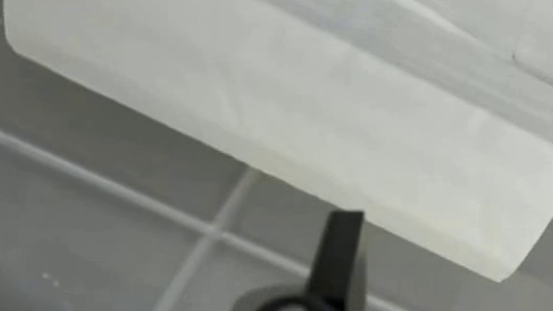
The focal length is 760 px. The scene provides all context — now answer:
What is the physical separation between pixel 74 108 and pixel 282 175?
0.127m

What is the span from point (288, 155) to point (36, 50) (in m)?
0.116

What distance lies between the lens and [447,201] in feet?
1.038

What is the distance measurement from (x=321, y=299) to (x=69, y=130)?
0.298m

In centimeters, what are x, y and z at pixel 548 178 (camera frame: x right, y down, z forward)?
(10.9, 0.9, 29.3)

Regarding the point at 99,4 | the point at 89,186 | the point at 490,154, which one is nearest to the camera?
the point at 490,154

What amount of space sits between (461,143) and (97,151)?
0.186m

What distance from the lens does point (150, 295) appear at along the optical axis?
355 mm

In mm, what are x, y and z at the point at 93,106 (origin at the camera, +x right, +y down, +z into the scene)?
(-91, -25, 413)

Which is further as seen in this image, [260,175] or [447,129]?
[260,175]

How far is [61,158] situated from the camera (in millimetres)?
390

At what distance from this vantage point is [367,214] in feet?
1.100

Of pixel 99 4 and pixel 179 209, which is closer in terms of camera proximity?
pixel 99 4

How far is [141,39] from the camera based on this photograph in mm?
327

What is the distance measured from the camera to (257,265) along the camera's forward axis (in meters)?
0.373

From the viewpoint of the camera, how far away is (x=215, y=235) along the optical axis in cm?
37.9

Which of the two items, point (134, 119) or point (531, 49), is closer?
point (531, 49)

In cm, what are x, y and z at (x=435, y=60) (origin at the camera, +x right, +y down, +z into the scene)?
(6.4, -3.8, 30.3)

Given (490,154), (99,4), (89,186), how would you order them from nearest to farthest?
1. (490,154)
2. (99,4)
3. (89,186)

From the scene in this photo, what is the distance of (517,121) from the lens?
29.0 centimetres

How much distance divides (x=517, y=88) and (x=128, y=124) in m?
0.203

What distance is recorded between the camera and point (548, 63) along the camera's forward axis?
0.322 meters

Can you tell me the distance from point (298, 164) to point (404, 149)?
0.049 metres
